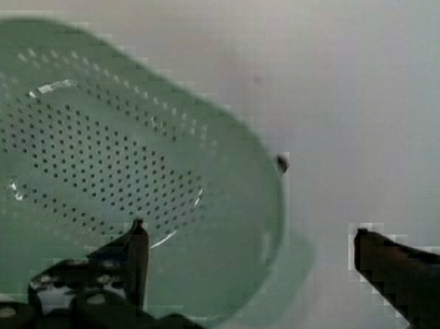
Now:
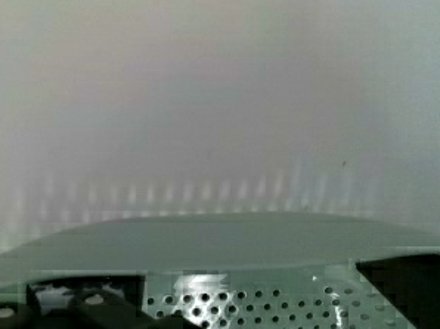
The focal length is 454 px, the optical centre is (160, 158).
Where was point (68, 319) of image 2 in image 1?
on the gripper
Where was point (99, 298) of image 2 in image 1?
on the gripper
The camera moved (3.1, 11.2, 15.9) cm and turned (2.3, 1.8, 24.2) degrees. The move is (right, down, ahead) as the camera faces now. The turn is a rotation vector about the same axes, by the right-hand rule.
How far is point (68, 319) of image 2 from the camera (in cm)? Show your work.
Same point in image 1: it moves with the camera, so can't triangulate
Depth by eye ≈ 10.4 cm
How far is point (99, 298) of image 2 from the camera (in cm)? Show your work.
Same point in image 1: it moves with the camera, so can't triangulate
Depth by eye ≈ 10.3 cm
